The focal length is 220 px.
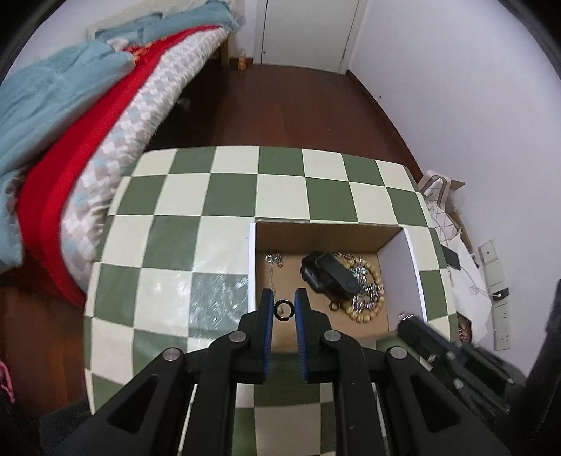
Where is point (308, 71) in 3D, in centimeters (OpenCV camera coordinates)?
(25.4, -160.6, 160.8)

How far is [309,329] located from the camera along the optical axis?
0.289ft

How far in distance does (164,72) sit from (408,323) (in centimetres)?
87.6

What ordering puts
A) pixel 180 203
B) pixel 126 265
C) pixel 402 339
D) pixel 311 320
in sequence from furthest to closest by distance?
pixel 180 203
pixel 126 265
pixel 402 339
pixel 311 320

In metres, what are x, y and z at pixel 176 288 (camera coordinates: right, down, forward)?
(-0.128, 0.061, 0.235)

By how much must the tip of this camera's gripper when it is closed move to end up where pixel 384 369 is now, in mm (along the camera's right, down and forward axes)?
(40, 16, -66)

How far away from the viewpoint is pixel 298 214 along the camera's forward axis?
0.301 metres

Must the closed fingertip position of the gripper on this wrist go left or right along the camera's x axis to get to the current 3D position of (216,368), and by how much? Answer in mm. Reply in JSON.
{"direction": "left", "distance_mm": 23}

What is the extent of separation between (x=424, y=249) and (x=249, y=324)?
33.0cm

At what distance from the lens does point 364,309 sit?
0.810 feet

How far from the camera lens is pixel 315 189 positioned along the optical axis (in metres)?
0.326

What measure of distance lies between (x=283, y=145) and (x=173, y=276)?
94.0cm

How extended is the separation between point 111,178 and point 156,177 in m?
0.123

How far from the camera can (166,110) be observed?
47.0 cm

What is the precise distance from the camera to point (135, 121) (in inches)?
14.59

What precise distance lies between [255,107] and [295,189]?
114.5cm

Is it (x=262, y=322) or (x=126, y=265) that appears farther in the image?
(x=126, y=265)

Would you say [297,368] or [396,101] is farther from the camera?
[396,101]

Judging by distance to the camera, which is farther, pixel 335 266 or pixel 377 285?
pixel 377 285

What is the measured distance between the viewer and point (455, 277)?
0.552m

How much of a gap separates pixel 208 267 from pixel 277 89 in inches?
61.13

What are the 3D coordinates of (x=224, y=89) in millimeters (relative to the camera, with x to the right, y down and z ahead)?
(-416, -1083, 1260)

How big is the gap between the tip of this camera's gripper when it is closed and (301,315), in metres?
0.033

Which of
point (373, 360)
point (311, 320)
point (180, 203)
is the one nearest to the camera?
point (373, 360)

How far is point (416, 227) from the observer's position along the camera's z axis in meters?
0.321

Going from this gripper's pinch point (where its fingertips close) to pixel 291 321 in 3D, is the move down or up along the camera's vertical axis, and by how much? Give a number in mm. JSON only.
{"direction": "down", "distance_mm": 61}

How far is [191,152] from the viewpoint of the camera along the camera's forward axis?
1.102 feet
